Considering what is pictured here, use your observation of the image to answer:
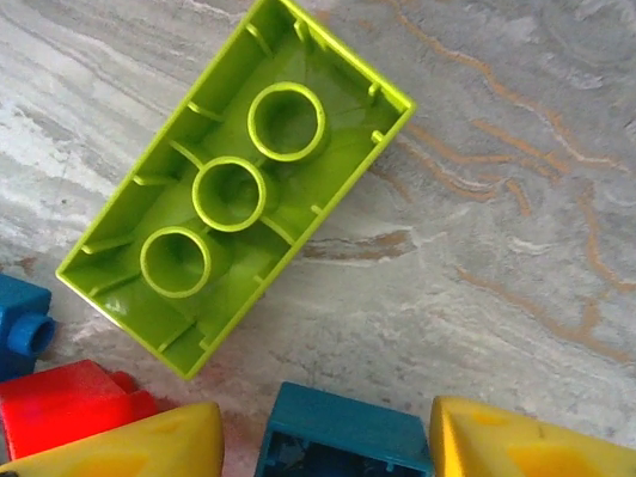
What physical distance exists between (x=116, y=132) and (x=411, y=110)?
0.066 meters

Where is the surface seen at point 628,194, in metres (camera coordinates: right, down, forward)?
(0.065, -0.009, 0.097)

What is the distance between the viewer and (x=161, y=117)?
4.05 inches

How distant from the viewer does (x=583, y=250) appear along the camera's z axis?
3.90 inches

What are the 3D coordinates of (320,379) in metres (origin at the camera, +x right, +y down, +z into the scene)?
(0.001, 0.033, 0.107)

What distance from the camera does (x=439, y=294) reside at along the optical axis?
103mm

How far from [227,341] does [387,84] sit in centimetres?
6.7

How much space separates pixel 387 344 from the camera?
4.13 inches

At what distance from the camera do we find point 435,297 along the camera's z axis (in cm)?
10.3

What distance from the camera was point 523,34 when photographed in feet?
0.312

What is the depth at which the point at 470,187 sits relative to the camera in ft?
0.326

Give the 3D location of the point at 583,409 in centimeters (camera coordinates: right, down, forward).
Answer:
(6.0, 3.9, 10.3)

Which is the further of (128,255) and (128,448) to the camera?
(128,255)

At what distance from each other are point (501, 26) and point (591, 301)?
0.061 m

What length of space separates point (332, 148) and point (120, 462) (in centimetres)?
6.8

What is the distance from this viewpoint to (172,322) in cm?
9.4

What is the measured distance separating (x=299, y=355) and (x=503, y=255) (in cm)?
5.1

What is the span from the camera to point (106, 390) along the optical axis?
3.69 inches

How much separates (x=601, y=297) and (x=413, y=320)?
0.135 ft

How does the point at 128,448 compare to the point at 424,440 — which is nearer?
the point at 128,448

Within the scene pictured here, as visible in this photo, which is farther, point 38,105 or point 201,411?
point 38,105
